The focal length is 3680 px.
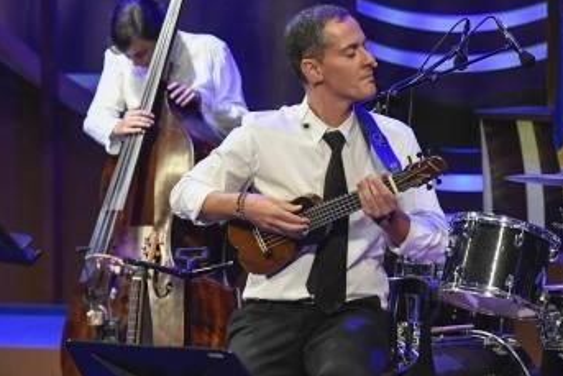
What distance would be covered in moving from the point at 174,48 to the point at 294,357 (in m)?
4.50

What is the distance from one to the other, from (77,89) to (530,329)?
3.07 m

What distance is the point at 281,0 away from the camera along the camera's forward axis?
59.9 ft

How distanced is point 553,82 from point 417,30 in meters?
0.72

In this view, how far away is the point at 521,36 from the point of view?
18018mm

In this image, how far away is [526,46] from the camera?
711 inches

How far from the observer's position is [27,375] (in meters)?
15.9

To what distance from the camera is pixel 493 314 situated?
1151 cm

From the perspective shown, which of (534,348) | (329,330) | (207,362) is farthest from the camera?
(534,348)

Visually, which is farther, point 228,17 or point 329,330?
point 228,17

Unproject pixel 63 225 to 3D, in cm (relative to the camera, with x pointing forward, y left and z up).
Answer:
(1857, 110, -19)

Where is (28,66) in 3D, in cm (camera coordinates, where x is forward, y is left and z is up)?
(1854, 127, 61)

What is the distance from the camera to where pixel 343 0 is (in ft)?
59.4

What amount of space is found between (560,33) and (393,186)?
30.5 ft

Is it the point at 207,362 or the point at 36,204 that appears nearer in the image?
the point at 207,362

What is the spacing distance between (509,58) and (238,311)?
9465mm

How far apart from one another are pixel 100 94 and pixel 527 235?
113 inches

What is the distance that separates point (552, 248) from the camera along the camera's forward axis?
36.0 feet

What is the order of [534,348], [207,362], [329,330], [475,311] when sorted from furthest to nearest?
[534,348] > [475,311] > [329,330] > [207,362]

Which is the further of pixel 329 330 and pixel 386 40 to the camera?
pixel 386 40

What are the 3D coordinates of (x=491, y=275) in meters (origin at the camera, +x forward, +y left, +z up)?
(10.69, -0.61, -0.25)

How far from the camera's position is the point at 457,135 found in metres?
18.2

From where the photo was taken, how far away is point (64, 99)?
1847cm
